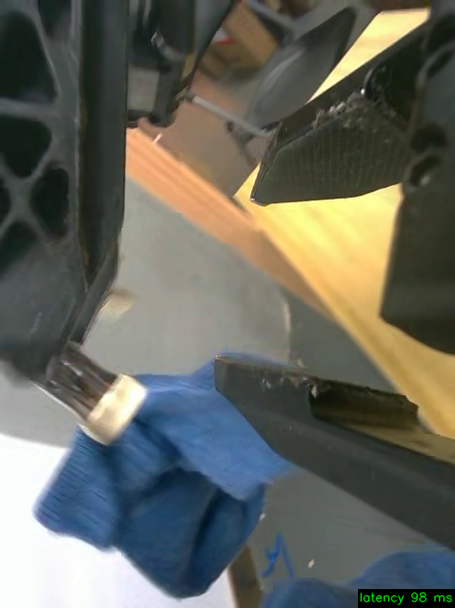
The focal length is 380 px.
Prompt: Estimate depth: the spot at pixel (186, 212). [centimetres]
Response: 41.6

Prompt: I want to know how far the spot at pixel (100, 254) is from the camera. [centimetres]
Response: 7.5

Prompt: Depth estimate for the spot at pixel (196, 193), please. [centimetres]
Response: 40.1

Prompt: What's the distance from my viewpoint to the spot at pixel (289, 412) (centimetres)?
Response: 6.5

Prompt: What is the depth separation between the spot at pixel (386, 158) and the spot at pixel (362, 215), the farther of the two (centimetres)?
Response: 31.8

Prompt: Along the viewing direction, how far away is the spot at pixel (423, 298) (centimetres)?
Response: 4.3

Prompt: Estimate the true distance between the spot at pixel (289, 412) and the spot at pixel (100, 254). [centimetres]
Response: 4.7

